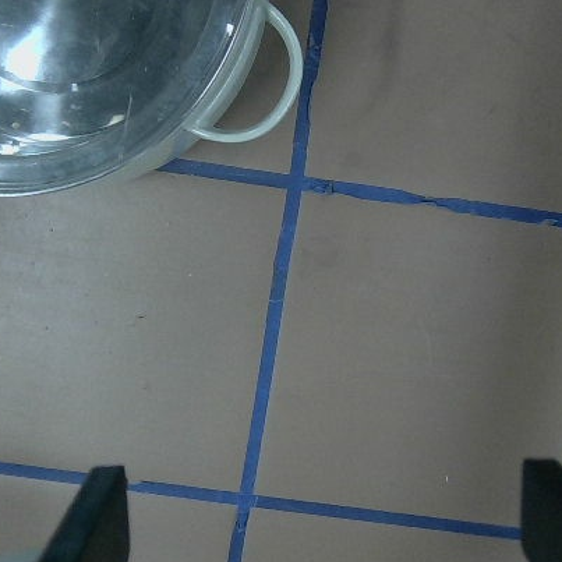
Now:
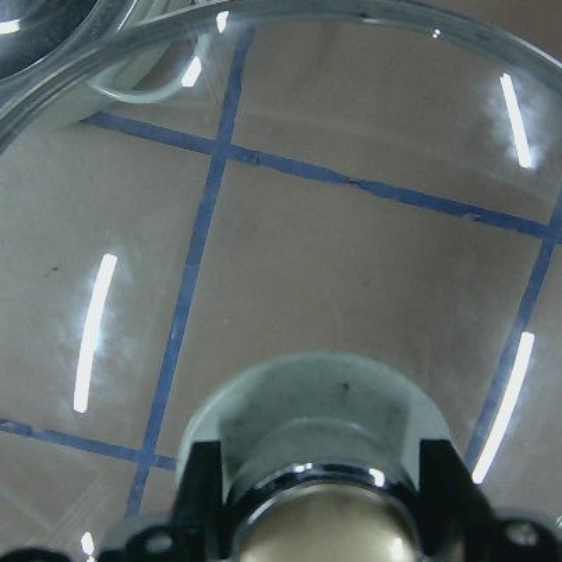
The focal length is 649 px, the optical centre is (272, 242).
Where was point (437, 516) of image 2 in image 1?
on the gripper
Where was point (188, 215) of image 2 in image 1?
[268, 250]
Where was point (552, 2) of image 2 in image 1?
out of view
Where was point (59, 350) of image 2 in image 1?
[150, 398]
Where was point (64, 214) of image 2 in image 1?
[146, 261]
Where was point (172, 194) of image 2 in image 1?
[250, 231]
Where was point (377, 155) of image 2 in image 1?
[449, 171]
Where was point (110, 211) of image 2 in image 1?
[191, 254]
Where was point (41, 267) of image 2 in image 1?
[127, 316]
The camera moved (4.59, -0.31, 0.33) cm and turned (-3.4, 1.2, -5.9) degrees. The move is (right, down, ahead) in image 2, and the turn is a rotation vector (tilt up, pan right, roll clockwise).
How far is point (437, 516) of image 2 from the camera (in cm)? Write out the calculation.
Same point in image 1: it moves with the camera, so can't triangulate
Estimated depth ≈ 13.7 cm
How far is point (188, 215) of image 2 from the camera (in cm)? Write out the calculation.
Same point in image 1: (268, 250)
Lens distortion: small
Corrected for the turn = (268, 250) rotated by (3.4, -1.2, 5.9) degrees = (256, 210)
Parallax in x = 256 − 188 = 68 px
Pixels from centre = 256 − 272 = -16 px
Depth = (focal length × move right − pixels from centre × move ahead) / parallax = (649 × 4.59 − (-16) × 0.33) / 68 = (2978.91 − (-5.28)) / 68 = 2984.19 / 68 = 43.9 cm
